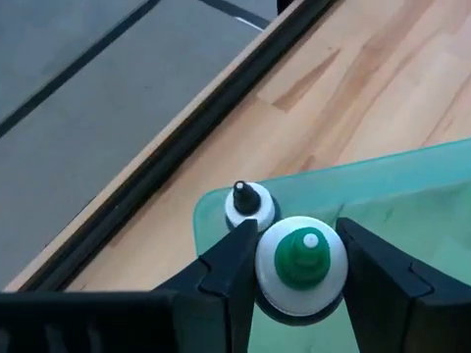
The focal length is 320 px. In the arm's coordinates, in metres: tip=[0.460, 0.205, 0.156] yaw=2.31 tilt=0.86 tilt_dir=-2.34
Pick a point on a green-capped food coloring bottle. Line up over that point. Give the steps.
Green-capped food coloring bottle: pixel (300, 259)
Spot straight below the gripper: (300, 234)
Error right in the picture ≈ -0.001 m
Error up in the picture ≈ -0.014 m
Picture right, in the arm's axes = (cos(yaw), sin(yaw)) = (cos(2.31), sin(2.31)) = (-0.674, 0.739)
Picture up, in the arm's axes = (-sin(yaw), cos(yaw)) = (-0.739, -0.674)
Move = error right · picture right + error up · picture up = -0.001 · (-0.674, 0.739) + (-0.014) · (-0.739, -0.674) = (0.011, 0.009) m
Target = tip + move = (0.460, 0.205) + (0.011, 0.009) = (0.471, 0.214) m
Length of the move = √(0.011² + 0.009²) = 0.014 m
Lined up before the move (within 0.02 m)? 0.014 < 0.02, so yes
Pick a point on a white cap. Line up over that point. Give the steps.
White cap: pixel (266, 205)
Spot straight below the gripper: (300, 234)
Error right in the picture ≈ -0.017 m
Error up in the picture ≈ 0.037 m
Picture right, in the arm's axes = (cos(yaw), sin(yaw)) = (cos(2.31), sin(2.31)) = (-0.674, 0.739)
Picture up, in the arm's axes = (-sin(yaw), cos(yaw)) = (-0.739, -0.674)
Move = error right · picture right + error up · picture up = -0.017 · (-0.674, 0.739) + 0.037 · (-0.739, -0.674) = (-0.016, -0.038) m
Target = tip + move = (0.460, 0.205) + (-0.016, -0.038) = (0.444, 0.167) m
Length of the move = √((-0.016)² + (-0.038)²) = 0.041 m
Lined up before the move (within 0.02 m)? 0.041 ≥ 0.02, so no
